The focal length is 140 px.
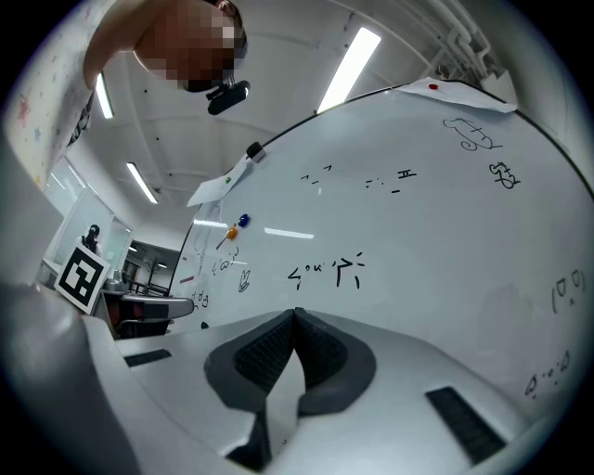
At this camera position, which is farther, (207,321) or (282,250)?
(207,321)

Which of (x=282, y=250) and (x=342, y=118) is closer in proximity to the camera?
(x=282, y=250)

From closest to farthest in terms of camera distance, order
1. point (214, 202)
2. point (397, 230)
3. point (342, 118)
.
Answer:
point (397, 230) → point (342, 118) → point (214, 202)

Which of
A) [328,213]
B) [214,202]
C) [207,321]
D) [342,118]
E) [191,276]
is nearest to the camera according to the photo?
[328,213]

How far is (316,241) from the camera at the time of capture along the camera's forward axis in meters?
0.176

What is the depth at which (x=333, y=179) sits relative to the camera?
207 millimetres

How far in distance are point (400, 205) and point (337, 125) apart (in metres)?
0.281

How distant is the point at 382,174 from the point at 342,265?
0.441 feet

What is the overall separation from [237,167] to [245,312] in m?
0.553

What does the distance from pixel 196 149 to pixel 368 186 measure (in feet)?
11.706

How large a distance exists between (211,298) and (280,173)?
0.313m

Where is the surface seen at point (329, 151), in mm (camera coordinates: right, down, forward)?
(66, -171, 246)

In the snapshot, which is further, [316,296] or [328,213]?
[328,213]

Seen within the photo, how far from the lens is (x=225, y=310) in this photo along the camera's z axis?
0.693 feet

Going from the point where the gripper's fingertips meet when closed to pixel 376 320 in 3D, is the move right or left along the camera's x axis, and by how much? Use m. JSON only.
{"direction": "right", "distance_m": 0.078}

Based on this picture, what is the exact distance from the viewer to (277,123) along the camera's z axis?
6.474 feet

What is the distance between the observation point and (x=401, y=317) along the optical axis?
9.4 centimetres

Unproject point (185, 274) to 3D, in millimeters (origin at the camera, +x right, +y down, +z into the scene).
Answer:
(-368, 118, 385)

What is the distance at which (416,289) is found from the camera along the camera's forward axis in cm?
9.7

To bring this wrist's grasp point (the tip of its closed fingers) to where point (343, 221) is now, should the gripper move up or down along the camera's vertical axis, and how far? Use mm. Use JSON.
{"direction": "up", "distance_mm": 74}

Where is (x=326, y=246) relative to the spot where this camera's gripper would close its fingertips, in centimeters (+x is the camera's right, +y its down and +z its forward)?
(4.3, -4.4, 5.9)

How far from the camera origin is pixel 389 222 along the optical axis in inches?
5.32

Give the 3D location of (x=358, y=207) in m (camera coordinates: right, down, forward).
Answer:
(0.077, -0.039, 0.163)

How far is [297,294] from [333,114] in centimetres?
47.2

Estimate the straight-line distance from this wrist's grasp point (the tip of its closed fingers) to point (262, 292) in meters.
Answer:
0.092

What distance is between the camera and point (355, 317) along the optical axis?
0.378ft

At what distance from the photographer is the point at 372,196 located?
0.520 feet
